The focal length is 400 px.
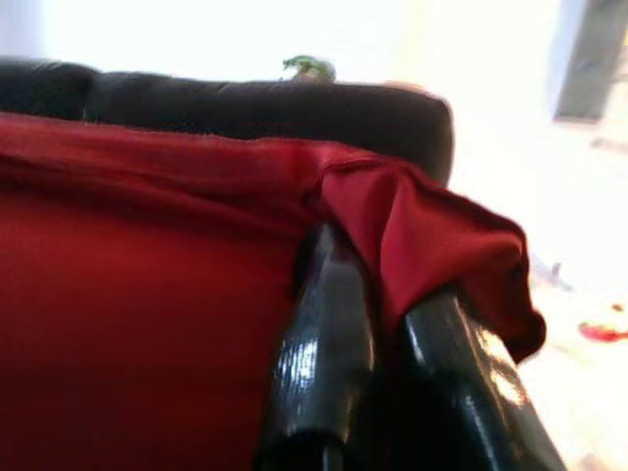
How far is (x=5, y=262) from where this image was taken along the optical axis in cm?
9.0

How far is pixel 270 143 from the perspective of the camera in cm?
10.0

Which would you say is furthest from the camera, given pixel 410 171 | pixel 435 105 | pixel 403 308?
pixel 435 105

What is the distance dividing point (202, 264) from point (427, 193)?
53 mm

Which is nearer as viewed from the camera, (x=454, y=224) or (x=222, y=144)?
(x=454, y=224)

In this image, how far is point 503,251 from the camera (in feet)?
0.241

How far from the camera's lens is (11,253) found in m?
0.091

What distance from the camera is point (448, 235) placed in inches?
2.82

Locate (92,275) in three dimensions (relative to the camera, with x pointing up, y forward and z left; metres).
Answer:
(-0.009, 0.089, 0.049)

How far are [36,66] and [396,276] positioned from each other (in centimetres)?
82.5

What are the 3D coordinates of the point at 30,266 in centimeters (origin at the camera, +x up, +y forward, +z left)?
(-0.7, 8.9, 6.3)

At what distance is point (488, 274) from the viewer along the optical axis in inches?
2.85

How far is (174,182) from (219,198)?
0.46 inches

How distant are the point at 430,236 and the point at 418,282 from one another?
10 mm

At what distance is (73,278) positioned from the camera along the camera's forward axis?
0.088m

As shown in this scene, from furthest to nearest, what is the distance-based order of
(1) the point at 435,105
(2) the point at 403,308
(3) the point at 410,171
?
(1) the point at 435,105 > (3) the point at 410,171 > (2) the point at 403,308

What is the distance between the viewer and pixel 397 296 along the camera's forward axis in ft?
0.211

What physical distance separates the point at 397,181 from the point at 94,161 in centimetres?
7.5

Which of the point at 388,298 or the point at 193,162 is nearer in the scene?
the point at 388,298

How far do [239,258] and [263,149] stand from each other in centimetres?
2.7

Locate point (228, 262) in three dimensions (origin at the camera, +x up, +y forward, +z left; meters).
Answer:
(-0.006, 0.095, 0.020)

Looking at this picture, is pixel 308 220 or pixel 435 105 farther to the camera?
pixel 435 105

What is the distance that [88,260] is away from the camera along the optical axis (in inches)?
3.61
